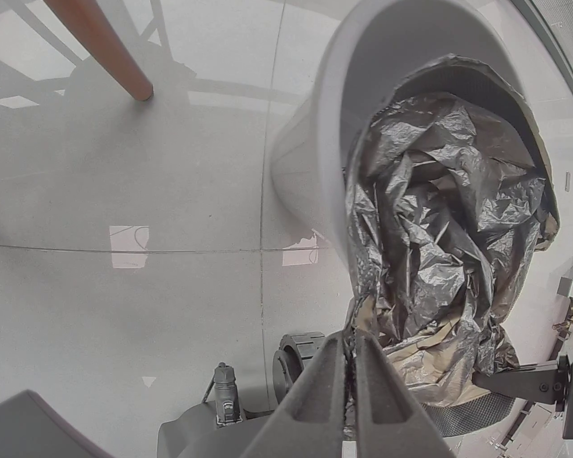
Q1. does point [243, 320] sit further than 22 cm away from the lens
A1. yes

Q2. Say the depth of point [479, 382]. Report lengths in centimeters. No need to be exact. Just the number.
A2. 13

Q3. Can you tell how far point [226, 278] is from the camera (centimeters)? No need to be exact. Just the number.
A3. 33

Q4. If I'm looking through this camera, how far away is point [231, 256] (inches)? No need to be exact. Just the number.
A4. 13

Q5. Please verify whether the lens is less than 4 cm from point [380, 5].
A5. no

